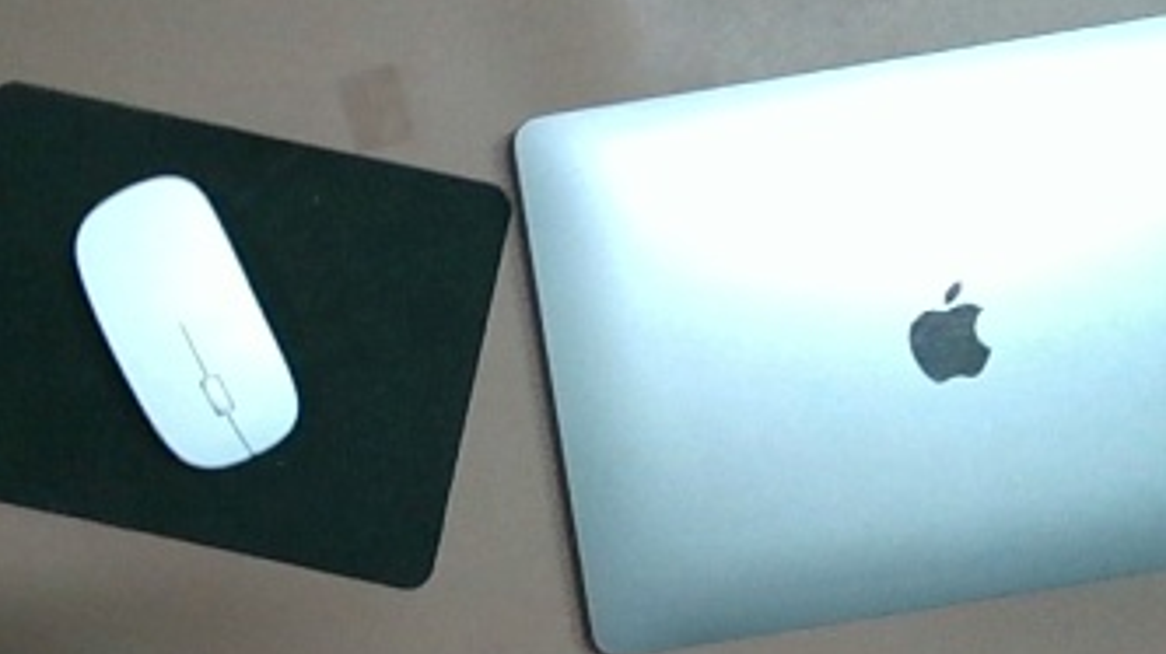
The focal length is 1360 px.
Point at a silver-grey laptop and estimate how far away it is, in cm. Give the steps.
Position in the image: (971, 323)
Edge pixels: (903, 62), (989, 593)
Apparent span = sqrt((989 - 903)**2 + (593 - 62)**2) = 538 px
Actual span ~ 20.7 cm
Distance = focal length * actual span / apparent span = 1360 * 20.7 / 538 = 52.3 cm
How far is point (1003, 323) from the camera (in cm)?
51.7
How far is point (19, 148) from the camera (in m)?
0.52
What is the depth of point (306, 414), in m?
0.53
